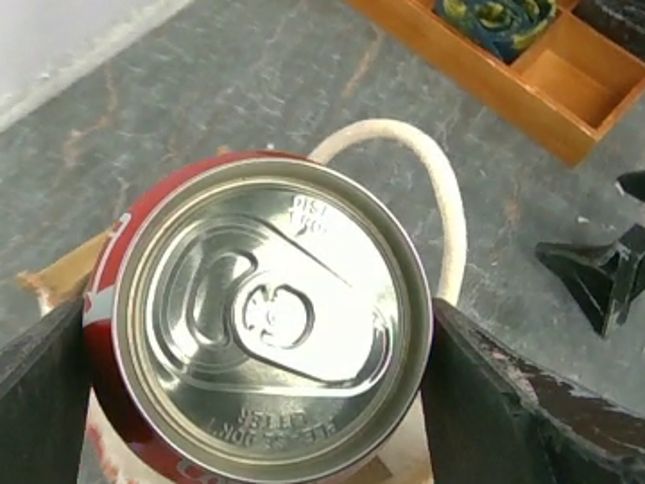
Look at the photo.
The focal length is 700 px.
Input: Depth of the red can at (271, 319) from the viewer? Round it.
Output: around 0.11 metres
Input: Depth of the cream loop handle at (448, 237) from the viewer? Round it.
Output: around 0.30 metres
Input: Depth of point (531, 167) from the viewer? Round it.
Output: around 0.59 metres
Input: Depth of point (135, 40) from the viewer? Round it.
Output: around 0.60 metres
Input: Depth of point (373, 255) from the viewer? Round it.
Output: around 0.12 metres
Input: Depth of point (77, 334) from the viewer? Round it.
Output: around 0.12 metres
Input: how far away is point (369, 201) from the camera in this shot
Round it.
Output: around 0.12 metres
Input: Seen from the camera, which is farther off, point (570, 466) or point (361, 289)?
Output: point (361, 289)
